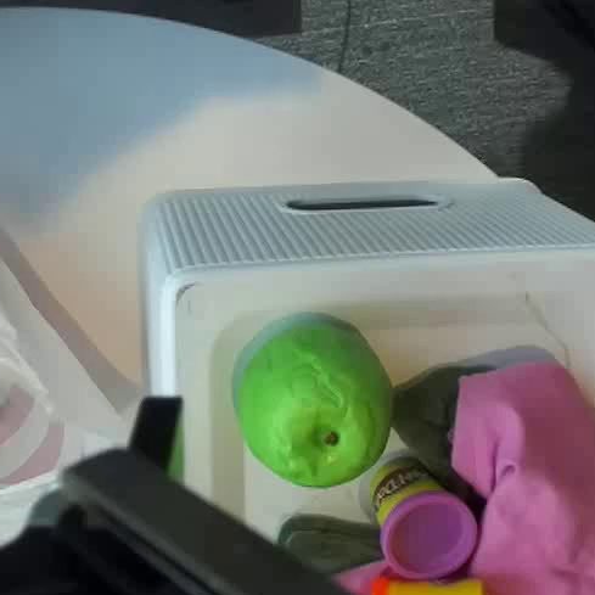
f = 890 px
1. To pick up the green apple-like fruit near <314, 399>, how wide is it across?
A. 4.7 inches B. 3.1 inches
B.
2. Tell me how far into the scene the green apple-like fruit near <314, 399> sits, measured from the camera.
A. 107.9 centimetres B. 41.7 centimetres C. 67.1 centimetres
B.
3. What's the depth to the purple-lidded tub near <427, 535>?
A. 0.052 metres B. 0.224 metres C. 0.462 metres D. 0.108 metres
C.
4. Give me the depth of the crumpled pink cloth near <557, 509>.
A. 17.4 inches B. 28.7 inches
A.
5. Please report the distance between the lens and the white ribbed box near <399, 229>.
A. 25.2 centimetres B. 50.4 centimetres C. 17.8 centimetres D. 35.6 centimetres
B.
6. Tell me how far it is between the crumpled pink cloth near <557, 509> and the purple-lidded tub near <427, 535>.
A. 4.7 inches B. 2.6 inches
B.
